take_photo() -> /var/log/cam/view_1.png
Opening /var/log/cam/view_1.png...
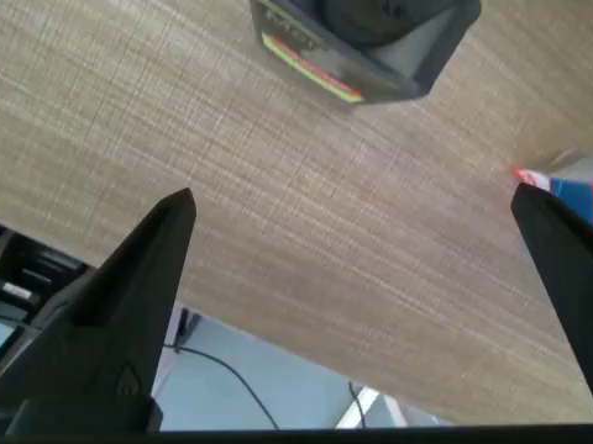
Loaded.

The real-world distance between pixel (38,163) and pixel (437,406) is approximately 27.6 cm.
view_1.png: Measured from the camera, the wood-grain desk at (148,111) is 20.5 cm away.
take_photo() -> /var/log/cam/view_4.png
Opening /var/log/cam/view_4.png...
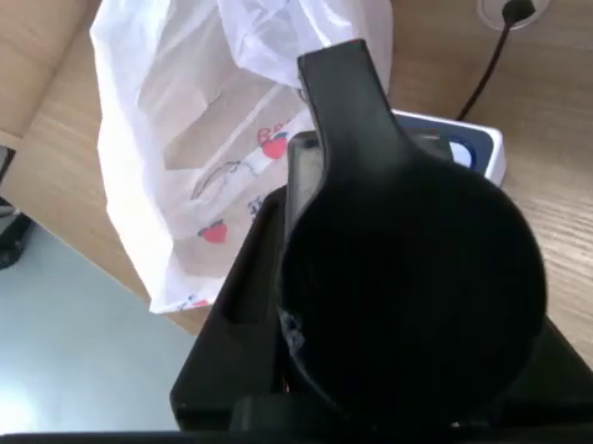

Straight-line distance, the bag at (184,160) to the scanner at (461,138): 30.0 cm.
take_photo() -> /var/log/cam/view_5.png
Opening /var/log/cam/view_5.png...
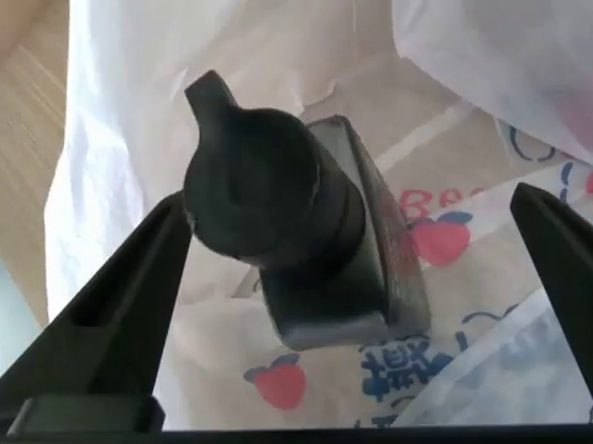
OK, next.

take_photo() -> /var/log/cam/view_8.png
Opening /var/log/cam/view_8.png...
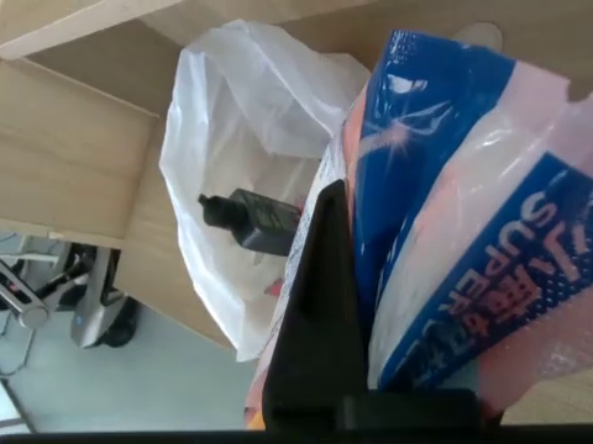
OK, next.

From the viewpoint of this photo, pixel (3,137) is 64.0 cm away.
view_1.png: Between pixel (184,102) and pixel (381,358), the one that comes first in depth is pixel (184,102).
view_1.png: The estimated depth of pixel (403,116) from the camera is 21.3 cm.
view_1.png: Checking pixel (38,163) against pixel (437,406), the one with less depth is pixel (38,163).
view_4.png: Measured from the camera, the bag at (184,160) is 45.2 cm away.
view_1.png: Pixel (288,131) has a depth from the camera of 21.2 cm.
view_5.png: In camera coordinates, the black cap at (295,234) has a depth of 7.6 cm.
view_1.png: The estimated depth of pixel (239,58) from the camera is 20.1 cm.
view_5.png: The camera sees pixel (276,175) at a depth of 7.7 cm.
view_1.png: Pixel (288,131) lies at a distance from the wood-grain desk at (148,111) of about 7.0 cm.
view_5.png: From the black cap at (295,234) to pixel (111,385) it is 4.2 cm.
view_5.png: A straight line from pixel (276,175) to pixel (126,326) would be 4.1 cm long.
